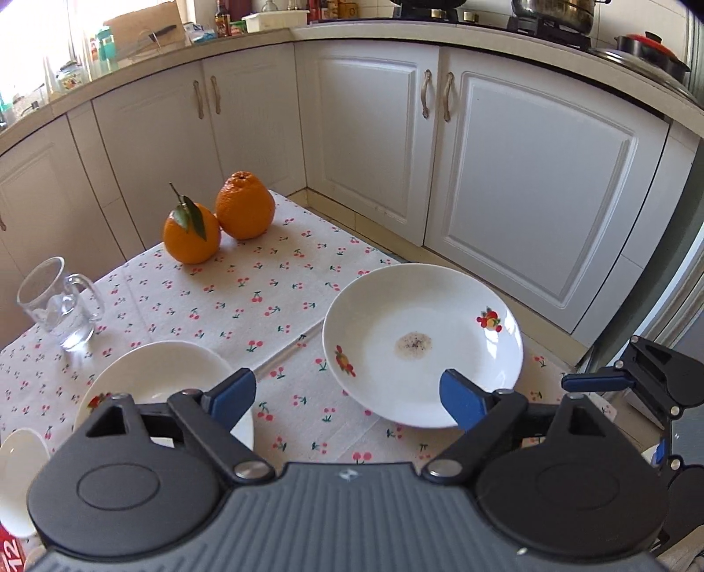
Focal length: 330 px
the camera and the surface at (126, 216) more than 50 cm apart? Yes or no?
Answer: yes
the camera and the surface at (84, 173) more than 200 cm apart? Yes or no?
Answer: no
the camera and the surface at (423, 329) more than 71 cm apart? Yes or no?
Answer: no
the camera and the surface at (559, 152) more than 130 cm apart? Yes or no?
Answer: no
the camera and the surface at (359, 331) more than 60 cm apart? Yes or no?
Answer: no
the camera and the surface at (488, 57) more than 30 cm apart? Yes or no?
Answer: yes
